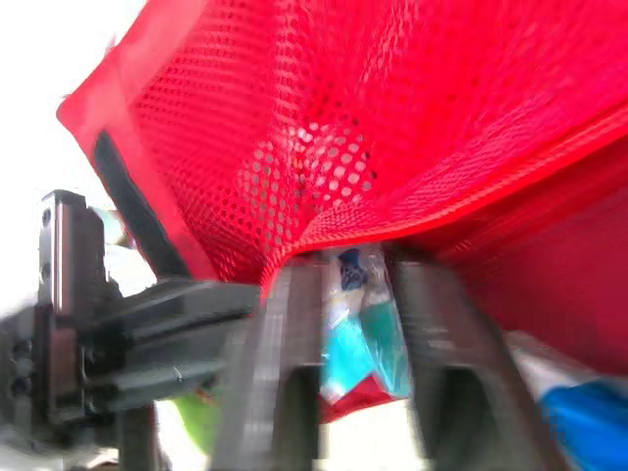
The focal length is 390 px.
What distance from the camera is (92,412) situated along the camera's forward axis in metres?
0.12

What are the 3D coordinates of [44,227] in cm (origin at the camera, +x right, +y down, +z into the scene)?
(-9.3, -0.2, 13.2)

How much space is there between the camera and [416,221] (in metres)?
0.07

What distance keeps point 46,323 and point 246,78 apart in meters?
0.12

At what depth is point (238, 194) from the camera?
6.37 inches

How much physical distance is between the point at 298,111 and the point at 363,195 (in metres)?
0.04

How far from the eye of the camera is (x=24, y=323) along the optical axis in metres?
0.12

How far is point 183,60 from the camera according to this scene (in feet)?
0.61

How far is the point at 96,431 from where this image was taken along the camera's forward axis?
0.406ft

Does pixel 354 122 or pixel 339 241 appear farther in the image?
pixel 354 122

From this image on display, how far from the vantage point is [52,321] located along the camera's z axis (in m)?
0.12

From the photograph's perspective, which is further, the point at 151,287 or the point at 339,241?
the point at 151,287

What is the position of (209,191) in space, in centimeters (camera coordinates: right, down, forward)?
(-4.6, -1.9, 17.2)

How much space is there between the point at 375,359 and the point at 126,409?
3.46 inches

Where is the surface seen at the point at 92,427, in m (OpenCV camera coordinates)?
(-0.072, 0.063, 0.123)

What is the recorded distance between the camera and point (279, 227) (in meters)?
0.14

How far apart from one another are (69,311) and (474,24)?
0.466 ft

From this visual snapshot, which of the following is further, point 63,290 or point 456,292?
point 63,290

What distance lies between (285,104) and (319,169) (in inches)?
1.20

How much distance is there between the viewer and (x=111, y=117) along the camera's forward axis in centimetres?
20.6

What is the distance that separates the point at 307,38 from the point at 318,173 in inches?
1.91
